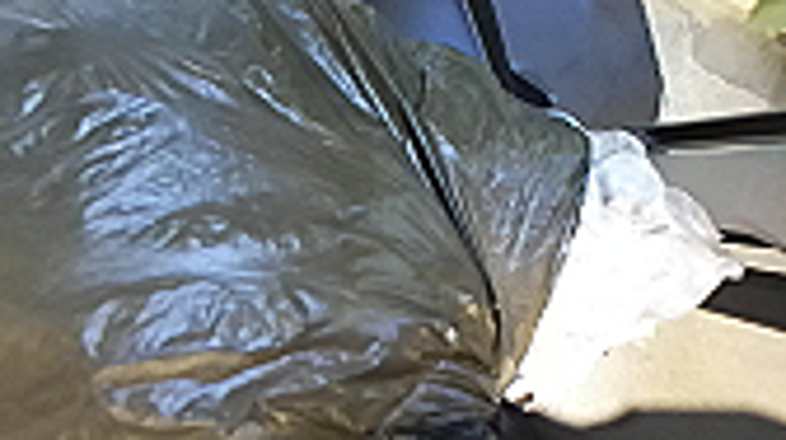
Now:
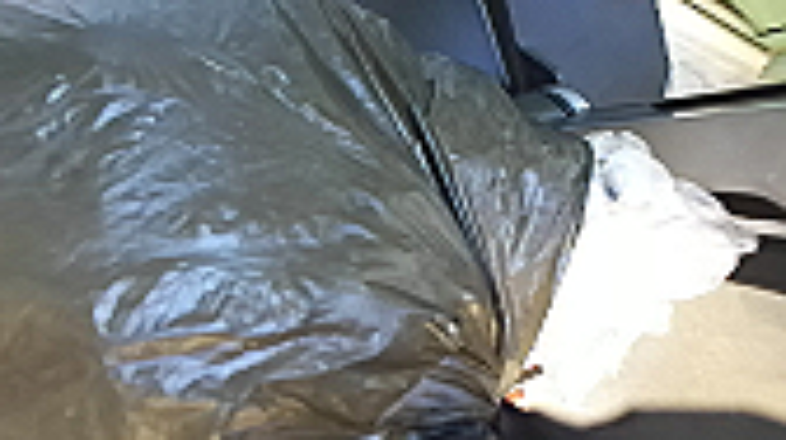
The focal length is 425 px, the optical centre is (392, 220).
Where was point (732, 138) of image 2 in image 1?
out of view
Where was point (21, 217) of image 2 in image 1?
out of view
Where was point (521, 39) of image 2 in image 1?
out of view
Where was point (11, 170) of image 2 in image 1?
out of view
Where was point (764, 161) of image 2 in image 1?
out of view
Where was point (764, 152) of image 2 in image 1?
out of view
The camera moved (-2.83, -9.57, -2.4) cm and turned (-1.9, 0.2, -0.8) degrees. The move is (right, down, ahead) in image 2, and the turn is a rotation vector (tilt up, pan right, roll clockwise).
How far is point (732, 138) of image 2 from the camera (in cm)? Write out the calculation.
In image 1: out of view, so can't triangulate
Depth ≈ 17.2 cm
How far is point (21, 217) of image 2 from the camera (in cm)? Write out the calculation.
In image 1: out of view, so can't triangulate
Depth ≈ 12.0 cm
